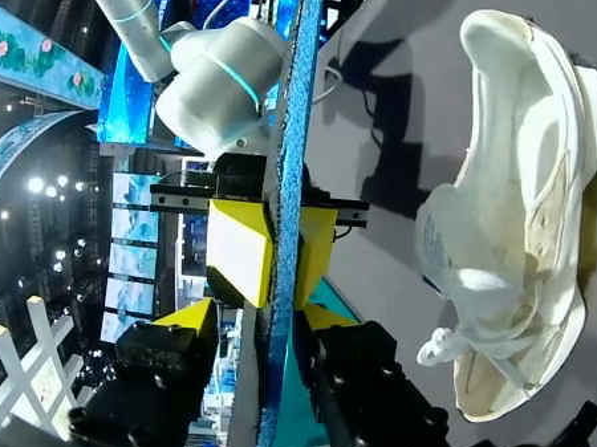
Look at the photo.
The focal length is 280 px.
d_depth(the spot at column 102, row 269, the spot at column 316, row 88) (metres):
4.84
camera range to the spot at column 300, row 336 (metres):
0.09
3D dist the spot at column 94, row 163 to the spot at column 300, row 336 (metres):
7.03
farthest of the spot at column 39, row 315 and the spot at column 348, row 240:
spot at column 39, row 315
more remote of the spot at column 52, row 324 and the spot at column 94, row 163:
spot at column 94, row 163
